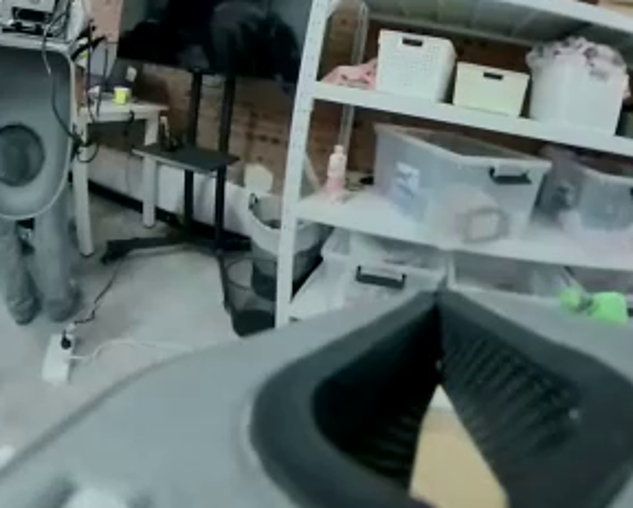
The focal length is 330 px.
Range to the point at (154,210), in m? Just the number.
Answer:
2.047
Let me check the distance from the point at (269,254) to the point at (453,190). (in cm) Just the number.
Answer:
88.4
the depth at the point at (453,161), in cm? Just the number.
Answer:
78.9
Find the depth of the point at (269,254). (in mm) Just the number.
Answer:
1525
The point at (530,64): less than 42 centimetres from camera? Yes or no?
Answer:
no
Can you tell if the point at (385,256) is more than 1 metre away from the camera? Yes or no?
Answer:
yes
